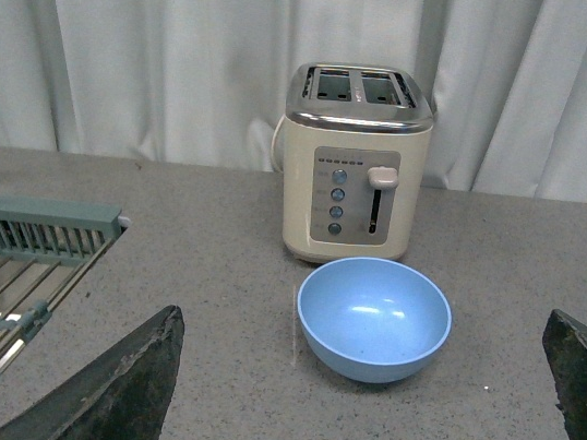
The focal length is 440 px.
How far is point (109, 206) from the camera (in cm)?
59.4
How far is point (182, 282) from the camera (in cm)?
47.7
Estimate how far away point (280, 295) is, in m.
0.468
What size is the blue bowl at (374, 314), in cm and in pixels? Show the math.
True size ~ 12.9 cm
Opposite edges: (301, 320), (451, 320)
Size in pixels = 451 - 301 = 150 px
